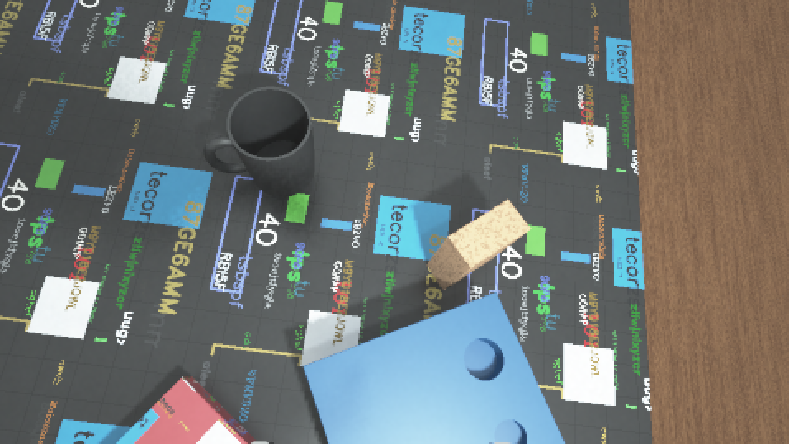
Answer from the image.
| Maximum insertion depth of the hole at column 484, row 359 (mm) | 18 |
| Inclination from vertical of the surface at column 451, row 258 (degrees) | 0 |
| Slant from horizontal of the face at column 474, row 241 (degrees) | 0 |
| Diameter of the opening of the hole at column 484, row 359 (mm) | 34 |
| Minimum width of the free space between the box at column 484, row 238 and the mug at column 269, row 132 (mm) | 151 |
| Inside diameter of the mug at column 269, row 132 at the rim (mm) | 70 |
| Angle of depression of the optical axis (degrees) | 69 |
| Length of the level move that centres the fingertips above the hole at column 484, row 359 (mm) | 109 |
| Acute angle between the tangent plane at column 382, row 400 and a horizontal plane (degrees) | 0 |
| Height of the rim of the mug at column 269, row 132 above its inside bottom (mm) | 84 |
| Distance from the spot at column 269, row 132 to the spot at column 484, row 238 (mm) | 254 |
